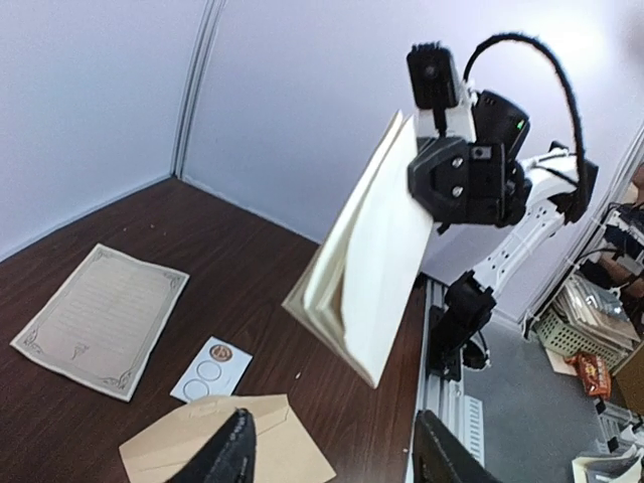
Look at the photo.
(1) Operator check: the envelope located at 289,457 left or right of TCP?
Solution: Left, no doubt.
(2) Up or down, going by the wrist camera, to point the end effector at the envelope located at 289,457?
Solution: Down, toward the envelope located at 289,457.
